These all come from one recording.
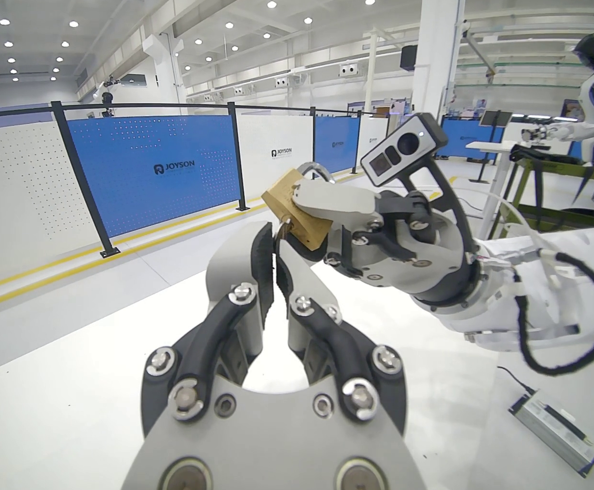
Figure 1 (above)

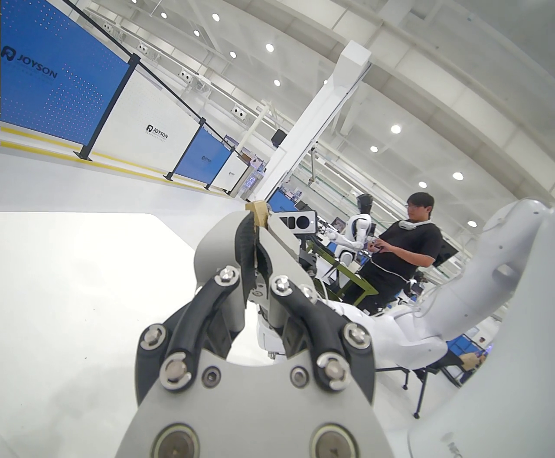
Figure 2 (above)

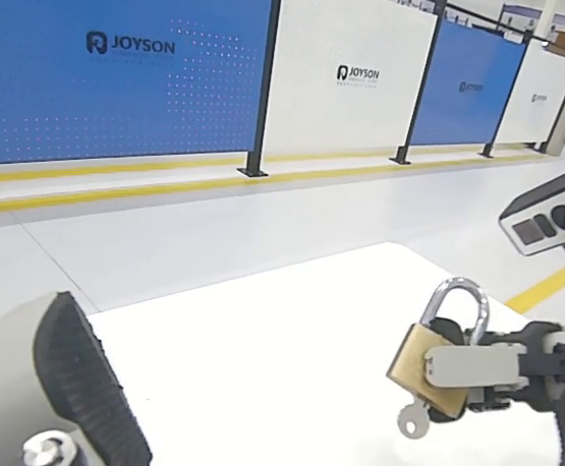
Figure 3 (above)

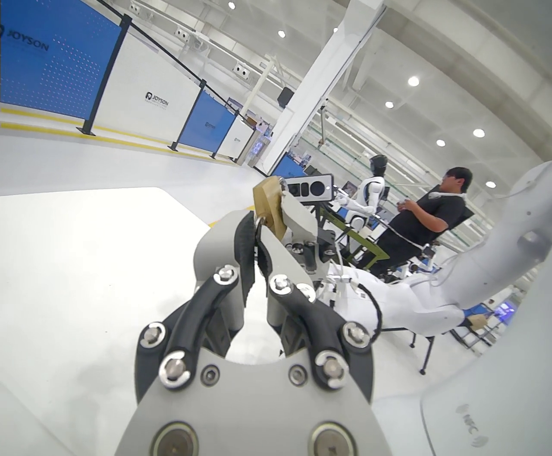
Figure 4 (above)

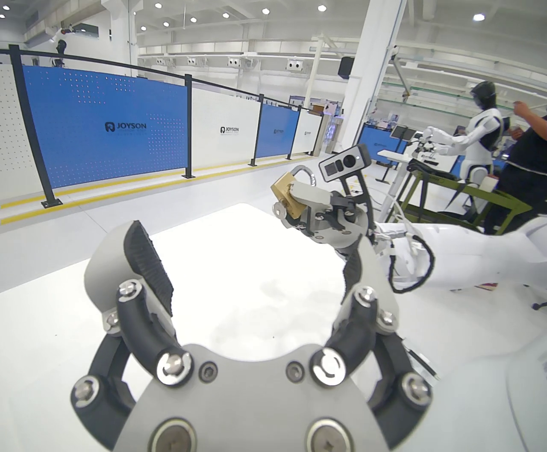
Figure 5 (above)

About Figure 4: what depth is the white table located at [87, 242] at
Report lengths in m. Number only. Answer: 0.37
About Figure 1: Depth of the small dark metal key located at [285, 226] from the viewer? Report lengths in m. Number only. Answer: 0.14
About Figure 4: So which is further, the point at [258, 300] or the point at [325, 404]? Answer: point at [258, 300]
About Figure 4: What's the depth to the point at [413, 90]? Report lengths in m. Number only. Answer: 3.88
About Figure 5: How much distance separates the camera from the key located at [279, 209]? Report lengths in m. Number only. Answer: 0.24
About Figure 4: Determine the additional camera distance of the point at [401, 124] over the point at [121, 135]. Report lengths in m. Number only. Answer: 2.62
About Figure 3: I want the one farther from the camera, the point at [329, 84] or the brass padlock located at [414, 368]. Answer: point at [329, 84]
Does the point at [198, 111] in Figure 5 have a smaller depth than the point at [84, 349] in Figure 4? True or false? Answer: False
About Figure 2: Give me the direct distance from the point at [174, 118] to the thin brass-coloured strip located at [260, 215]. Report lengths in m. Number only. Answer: 3.28
